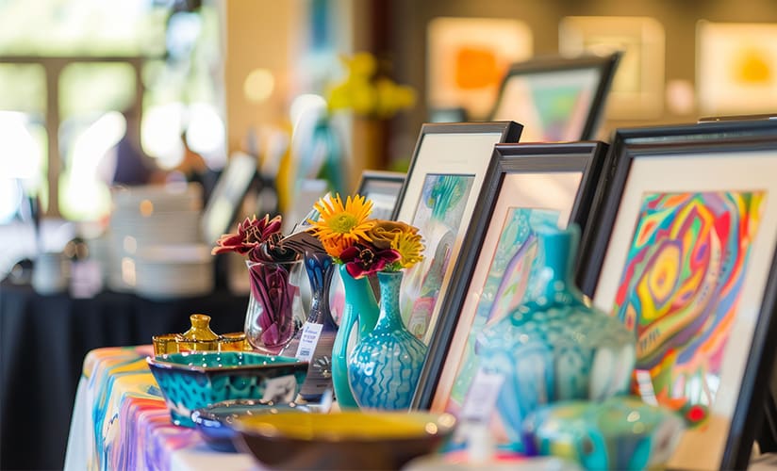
Query: What depth would a depth sensor at the camera report for the white price tag at <482, 397>?
a: 3.2 meters
b: 9.9 meters
c: 5.7 meters
d: 1.8 meters
Result: d
Query: What's the z-distance of the light blue vase with dots at <387, 355> from the camera?
a: 1.1 meters
b: 2.1 meters
Result: b
Query: I want to know how far the ceramic pedestal vase at <553, 343> is from the camera.
a: 1.8 meters
b: 3.4 meters
c: 0.9 meters
Result: a
Query: Quick one: depth of the decorative bowl at <223, 380>?
a: 2.1 meters
b: 1.3 meters
Result: a
